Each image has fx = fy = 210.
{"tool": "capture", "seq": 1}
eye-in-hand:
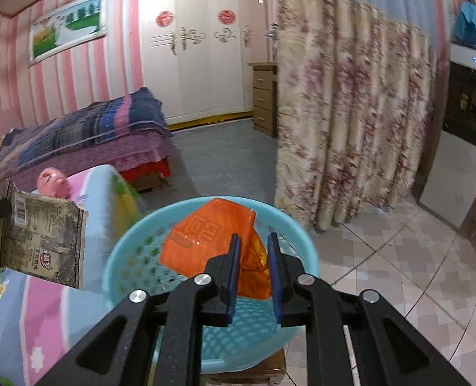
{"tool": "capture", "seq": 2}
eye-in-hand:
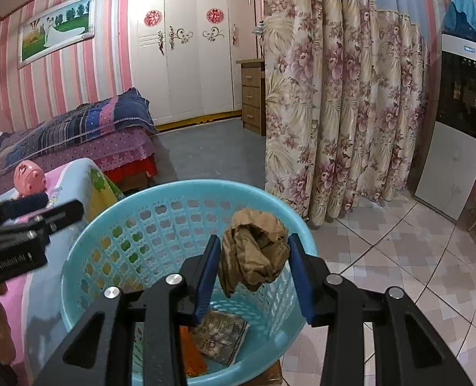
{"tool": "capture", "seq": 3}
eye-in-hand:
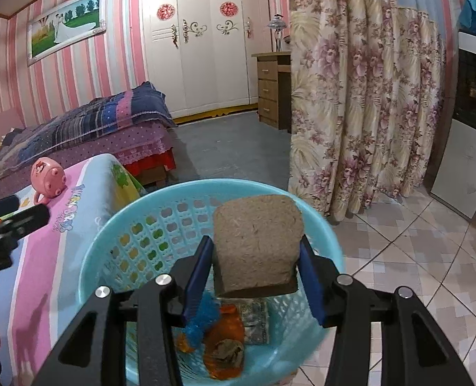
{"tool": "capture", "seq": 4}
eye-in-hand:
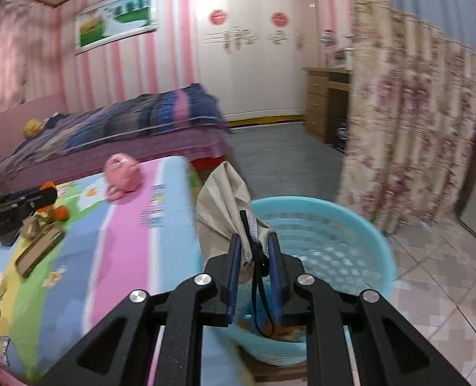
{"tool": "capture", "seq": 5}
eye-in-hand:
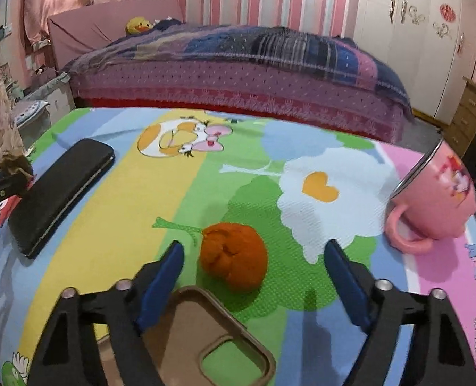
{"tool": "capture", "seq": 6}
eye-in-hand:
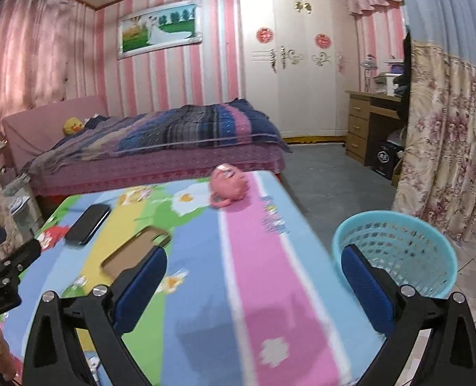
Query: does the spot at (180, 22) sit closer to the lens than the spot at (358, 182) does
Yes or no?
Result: no
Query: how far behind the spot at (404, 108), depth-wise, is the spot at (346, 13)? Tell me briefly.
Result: Depth difference is 75.7cm.
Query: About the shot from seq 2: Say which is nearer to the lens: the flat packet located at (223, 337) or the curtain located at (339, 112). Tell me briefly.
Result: The flat packet is in front.
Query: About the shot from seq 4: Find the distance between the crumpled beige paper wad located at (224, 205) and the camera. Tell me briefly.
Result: Estimated at 13.4cm.
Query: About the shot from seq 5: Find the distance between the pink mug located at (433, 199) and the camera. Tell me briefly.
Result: Estimated at 11.1cm.
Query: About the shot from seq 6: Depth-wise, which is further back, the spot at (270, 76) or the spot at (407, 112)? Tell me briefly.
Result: The spot at (270, 76) is further away.
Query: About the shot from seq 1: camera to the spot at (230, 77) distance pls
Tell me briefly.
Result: About 237.9cm.
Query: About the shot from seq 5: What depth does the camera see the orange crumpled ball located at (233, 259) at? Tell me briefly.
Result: Approximately 11.6cm.
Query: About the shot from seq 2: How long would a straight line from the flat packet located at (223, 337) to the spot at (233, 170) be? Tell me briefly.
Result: About 120.3cm, straight-line.
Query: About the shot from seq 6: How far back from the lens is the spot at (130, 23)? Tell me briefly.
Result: 216.2cm from the camera.
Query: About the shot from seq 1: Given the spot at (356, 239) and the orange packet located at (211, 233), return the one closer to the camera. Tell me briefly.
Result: The orange packet located at (211, 233) is nearer.
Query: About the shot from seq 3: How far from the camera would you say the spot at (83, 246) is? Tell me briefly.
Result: Roughly 21.7cm from the viewpoint.
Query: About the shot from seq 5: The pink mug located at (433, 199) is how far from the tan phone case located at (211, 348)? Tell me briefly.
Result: The distance is about 18.3cm.
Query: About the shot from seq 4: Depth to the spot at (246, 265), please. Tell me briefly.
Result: Roughly 11.4cm.
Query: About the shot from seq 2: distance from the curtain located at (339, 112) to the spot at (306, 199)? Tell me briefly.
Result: Just about 32.2cm.
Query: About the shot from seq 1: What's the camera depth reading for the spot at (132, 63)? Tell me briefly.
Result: 228.4cm.
